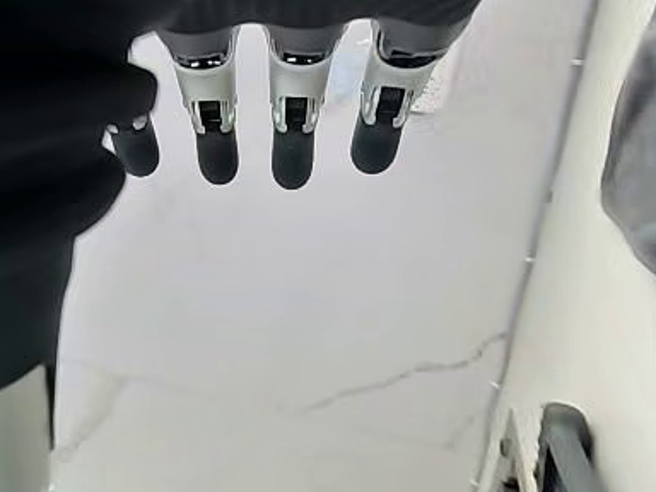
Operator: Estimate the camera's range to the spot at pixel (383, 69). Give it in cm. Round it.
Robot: Looks like 13 centimetres.
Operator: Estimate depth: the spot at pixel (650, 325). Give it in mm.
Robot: That's 376 millimetres.
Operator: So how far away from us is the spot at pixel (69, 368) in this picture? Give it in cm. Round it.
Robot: Its depth is about 101 centimetres.
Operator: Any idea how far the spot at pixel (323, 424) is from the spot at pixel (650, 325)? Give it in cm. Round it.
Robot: Straight line: 68 centimetres.
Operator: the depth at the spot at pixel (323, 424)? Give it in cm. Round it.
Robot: Estimated at 96 centimetres.
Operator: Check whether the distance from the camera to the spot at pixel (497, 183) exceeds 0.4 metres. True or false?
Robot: true
